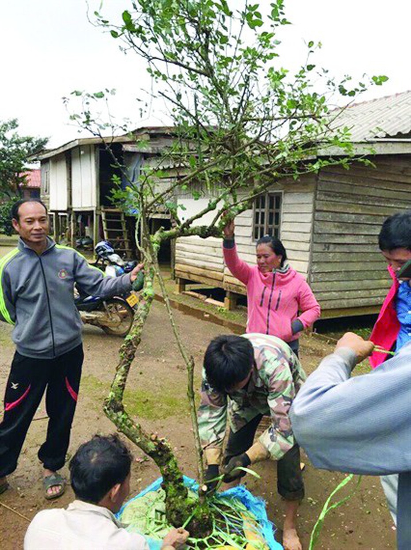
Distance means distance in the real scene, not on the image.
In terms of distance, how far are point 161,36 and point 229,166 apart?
977 mm

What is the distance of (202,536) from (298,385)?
1032 mm

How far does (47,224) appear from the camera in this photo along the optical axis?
279 cm

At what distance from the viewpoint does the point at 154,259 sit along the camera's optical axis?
7.51 feet

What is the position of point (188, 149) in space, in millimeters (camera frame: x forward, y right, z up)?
(2602, -107, 794)

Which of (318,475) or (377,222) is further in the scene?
(377,222)

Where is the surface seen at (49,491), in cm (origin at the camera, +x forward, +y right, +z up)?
(290, -110, -152)

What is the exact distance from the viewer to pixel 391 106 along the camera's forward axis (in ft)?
34.0

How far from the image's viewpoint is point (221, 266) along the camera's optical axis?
9.37 metres

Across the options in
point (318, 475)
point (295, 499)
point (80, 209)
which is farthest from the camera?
point (80, 209)

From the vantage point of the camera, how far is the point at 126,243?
603 inches

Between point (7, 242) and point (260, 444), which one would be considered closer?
point (260, 444)

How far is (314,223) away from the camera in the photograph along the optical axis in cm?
710

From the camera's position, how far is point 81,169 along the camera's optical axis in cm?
1711

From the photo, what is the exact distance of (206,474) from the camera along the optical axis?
2270mm

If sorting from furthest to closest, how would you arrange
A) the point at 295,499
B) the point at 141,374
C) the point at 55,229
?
the point at 55,229 → the point at 141,374 → the point at 295,499

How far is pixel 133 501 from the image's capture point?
2.25 meters

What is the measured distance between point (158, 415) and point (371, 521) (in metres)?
2.13

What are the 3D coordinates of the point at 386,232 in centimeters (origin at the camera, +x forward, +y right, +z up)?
(214, 94, 22)

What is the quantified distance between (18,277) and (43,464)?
4.66ft

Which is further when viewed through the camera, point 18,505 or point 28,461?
point 28,461

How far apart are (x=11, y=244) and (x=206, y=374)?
24.3m

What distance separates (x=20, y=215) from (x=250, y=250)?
6.17 meters
